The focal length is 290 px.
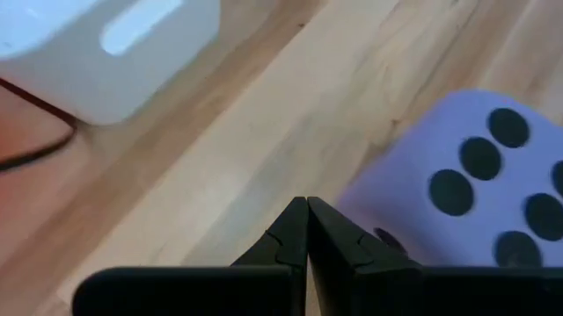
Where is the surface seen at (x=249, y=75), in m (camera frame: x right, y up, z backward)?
(-0.024, 0.060, -0.201)

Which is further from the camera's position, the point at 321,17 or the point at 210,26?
the point at 321,17

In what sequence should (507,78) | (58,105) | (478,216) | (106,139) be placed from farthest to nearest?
(507,78)
(106,139)
(58,105)
(478,216)

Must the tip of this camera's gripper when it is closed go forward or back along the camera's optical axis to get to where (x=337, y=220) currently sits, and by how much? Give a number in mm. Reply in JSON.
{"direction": "back", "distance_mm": 26}

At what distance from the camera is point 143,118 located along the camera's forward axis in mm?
187

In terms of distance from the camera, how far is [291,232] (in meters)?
0.075

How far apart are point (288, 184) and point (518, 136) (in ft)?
0.378

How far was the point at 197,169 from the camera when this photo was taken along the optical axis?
7.03 inches

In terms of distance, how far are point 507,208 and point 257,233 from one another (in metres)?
0.120

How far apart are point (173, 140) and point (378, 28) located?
0.175 metres

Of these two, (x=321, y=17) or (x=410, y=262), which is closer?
(x=410, y=262)

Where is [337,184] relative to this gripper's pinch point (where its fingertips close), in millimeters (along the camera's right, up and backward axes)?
(24, 4, -71)

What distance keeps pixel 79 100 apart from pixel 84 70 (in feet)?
0.073

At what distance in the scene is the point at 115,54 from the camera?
0.141 meters

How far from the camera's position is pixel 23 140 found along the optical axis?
0.176m

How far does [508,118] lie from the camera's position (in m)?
0.110

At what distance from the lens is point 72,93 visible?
13.9 cm

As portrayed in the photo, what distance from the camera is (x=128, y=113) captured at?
0.182 meters

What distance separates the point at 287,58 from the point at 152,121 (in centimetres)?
10.4

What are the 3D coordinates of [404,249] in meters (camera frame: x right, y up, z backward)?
(0.043, -0.032, -0.101)

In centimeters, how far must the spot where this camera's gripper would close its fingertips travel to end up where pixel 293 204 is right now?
1.4

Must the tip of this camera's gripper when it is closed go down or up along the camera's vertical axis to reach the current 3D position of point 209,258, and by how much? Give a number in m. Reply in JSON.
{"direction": "down", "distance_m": 0.037}

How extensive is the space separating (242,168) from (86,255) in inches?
3.96

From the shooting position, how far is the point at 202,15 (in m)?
0.178

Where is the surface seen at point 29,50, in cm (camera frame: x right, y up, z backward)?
(-9.7, 4.2, -10.8)

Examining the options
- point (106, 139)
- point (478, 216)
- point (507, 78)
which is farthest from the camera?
point (507, 78)

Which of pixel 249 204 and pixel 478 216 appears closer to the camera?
pixel 478 216
